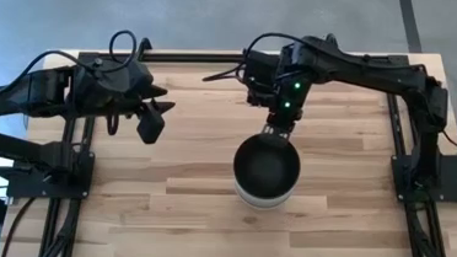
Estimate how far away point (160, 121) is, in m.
0.720
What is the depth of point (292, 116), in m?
0.795
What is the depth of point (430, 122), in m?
0.689
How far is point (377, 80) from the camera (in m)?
0.656
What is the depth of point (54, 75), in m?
0.653
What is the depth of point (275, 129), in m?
0.772
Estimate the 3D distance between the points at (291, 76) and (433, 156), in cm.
41.1
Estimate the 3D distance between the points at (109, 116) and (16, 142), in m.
0.262
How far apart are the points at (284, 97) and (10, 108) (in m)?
0.485
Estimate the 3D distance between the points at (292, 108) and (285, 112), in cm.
1.8
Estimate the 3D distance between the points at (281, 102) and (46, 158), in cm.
54.7
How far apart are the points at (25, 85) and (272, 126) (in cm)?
44.5
